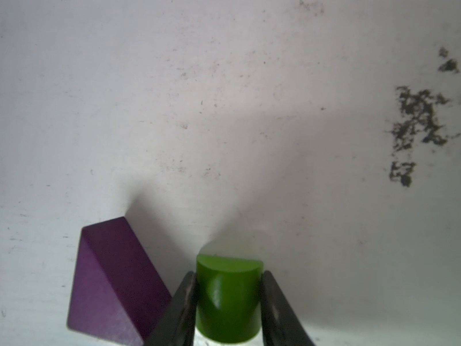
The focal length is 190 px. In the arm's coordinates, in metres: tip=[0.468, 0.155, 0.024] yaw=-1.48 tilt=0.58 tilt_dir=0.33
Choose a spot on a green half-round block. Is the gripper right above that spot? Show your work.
Green half-round block: pixel (228, 305)
Where the gripper would land: (229, 282)
Offset right in the picture ~ 0.002 m
Offset up in the picture ~ -0.005 m
Picture right, in the arm's axes = (cos(yaw), sin(yaw)) = (cos(-1.48), sin(-1.48)) = (0.091, -0.996)
Picture up, in the arm's axes = (-sin(yaw), cos(yaw)) = (0.996, 0.091)
Move = offset right * picture right + offset up * picture up = 0.002 * (0.091, -0.996) + (-0.005) * (0.996, 0.091) = (-0.005, -0.002) m
New position = tip + move = (0.468, 0.155) + (-0.005, -0.002) = (0.463, 0.153) m
Distance to move = sqrt((-0.005)**2 + (-0.002)**2) = 0.005 m
Lined up (within 0.02 m)? 0.005 < 0.02, so yes
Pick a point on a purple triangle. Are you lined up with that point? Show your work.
Purple triangle: pixel (111, 284)
Where the gripper would land: (229, 282)
Offset right in the picture ~ -0.049 m
Offset up in the picture ~ 0.003 m
Picture right, in the arm's axes = (cos(yaw), sin(yaw)) = (cos(-1.48), sin(-1.48)) = (0.091, -0.996)
Picture up, in the arm's axes = (-sin(yaw), cos(yaw)) = (0.996, 0.091)
Move = offset right * picture right + offset up * picture up = -0.049 * (0.091, -0.996) + 0.003 * (0.996, 0.091) = (-0.001, 0.049) m
New position = tip + move = (0.468, 0.155) + (-0.001, 0.049) = (0.467, 0.204) m
Distance to move = sqrt((-0.001)**2 + 0.049**2) = 0.049 m
Lined up (within 0.02 m)? 0.049 >= 0.02, so no
